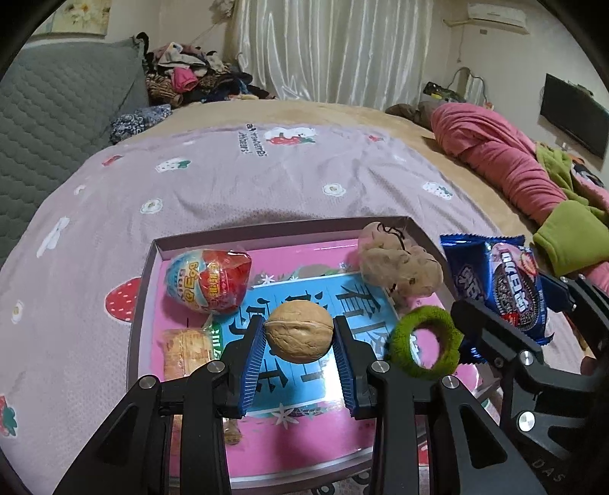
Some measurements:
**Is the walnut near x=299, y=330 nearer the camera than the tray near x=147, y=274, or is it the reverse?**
The walnut

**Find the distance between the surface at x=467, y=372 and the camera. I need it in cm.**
Around 16.4 cm

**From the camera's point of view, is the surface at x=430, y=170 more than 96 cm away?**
No

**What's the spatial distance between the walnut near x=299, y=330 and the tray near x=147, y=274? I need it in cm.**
Around 16.7 cm

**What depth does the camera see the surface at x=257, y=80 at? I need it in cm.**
Around 167.9 cm

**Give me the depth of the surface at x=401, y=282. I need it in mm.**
Around 198 mm

